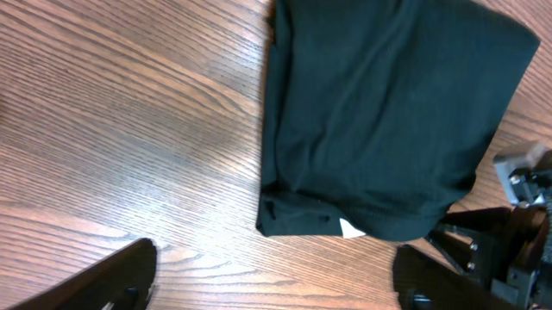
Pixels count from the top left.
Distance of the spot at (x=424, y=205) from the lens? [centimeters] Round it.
29 cm
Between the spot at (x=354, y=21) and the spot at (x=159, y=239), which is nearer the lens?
the spot at (x=354, y=21)
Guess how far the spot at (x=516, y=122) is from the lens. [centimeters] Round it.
29 cm
